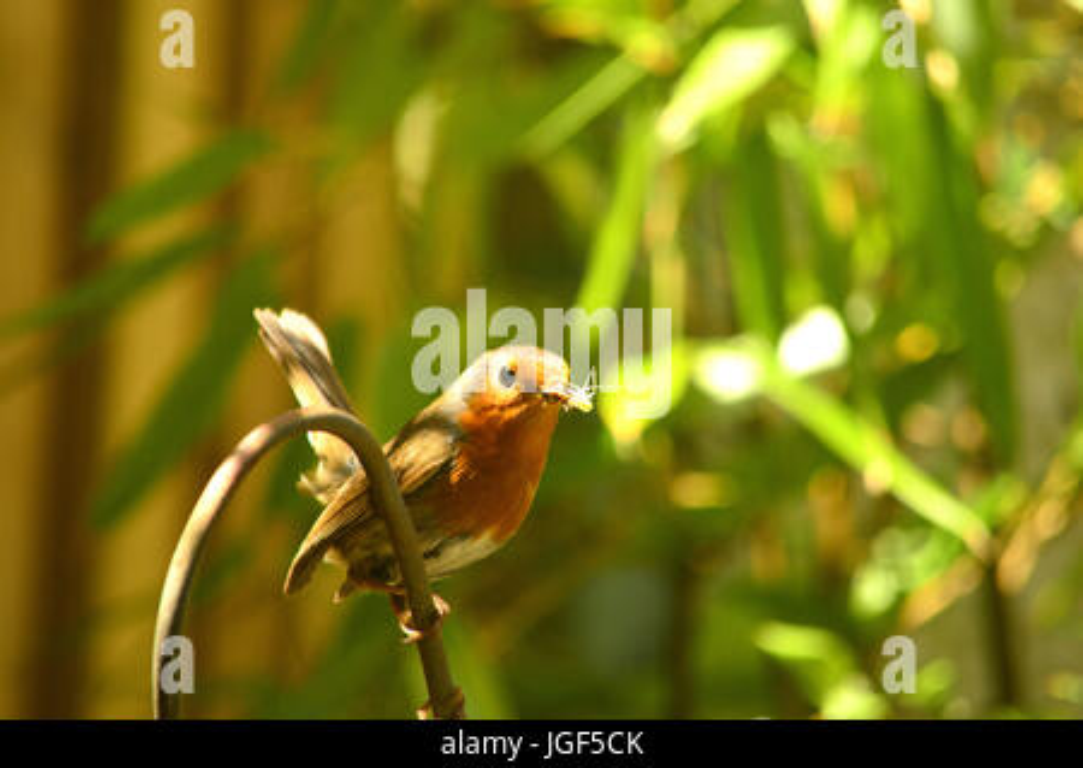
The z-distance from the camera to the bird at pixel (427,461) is 70.6 cm.
